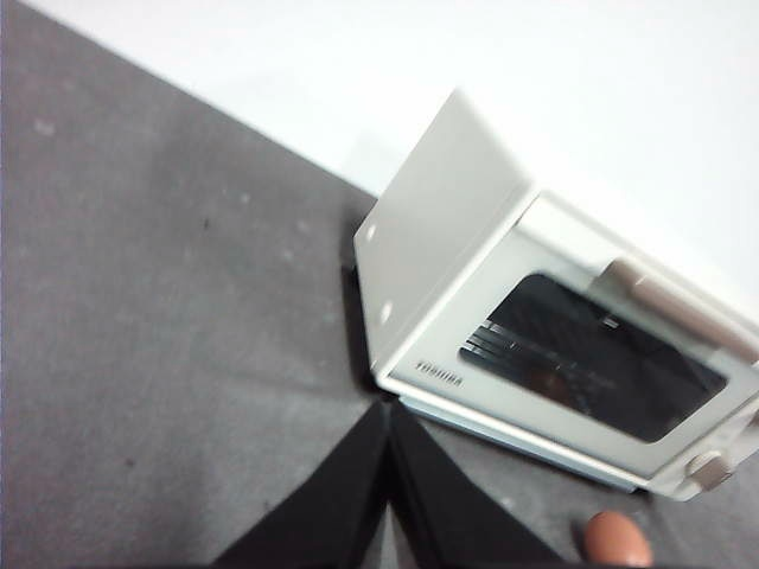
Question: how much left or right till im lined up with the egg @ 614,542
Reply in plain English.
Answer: To be in line with the egg @ 614,542, the fingertips should slide 6.6 in to the right.

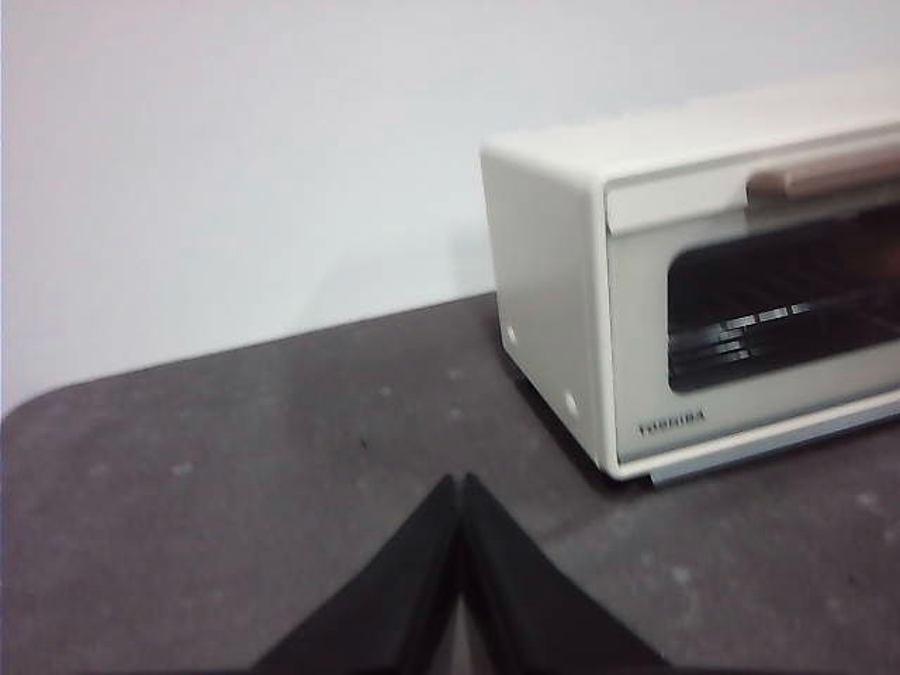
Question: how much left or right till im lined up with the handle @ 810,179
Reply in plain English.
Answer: To be in line with the handle @ 810,179, the fingertips should slide 6.3 in to the right.

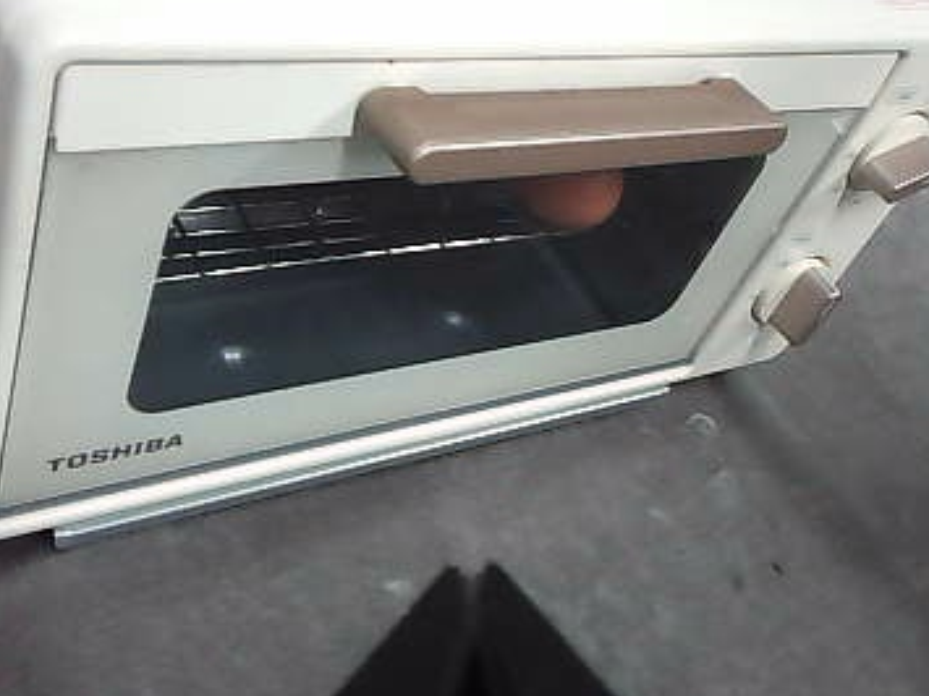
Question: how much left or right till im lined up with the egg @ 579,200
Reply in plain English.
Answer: To be in line with the egg @ 579,200, the fingertips should slide 1.3 in to the right.

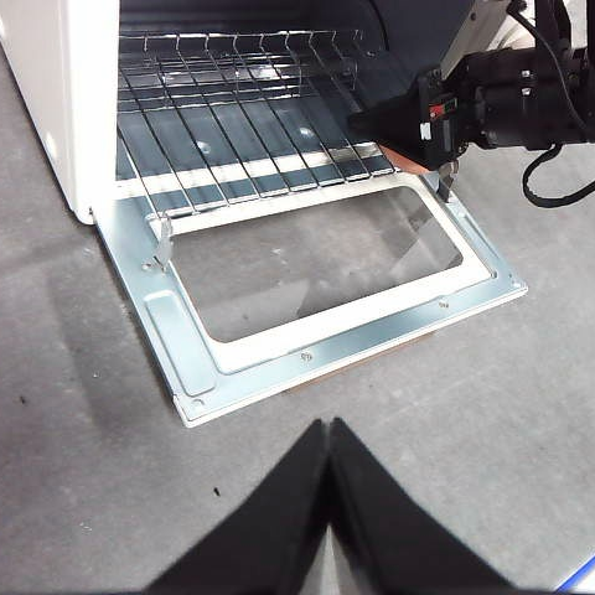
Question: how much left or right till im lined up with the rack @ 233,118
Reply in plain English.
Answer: To be in line with the rack @ 233,118, the fingertips should slide 3.2 in to the left.

